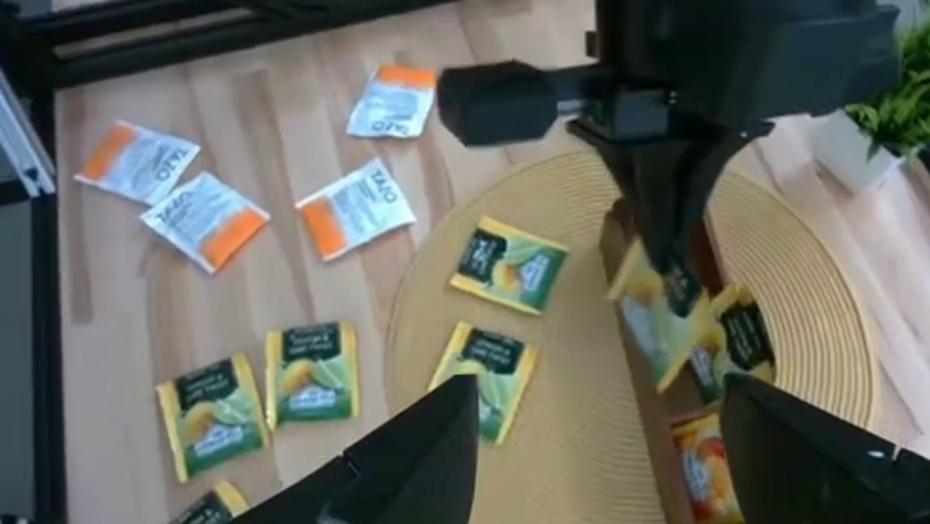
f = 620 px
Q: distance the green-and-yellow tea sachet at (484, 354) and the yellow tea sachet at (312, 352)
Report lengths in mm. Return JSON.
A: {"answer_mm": 129}
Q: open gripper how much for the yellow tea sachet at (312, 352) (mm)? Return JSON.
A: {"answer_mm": 64}
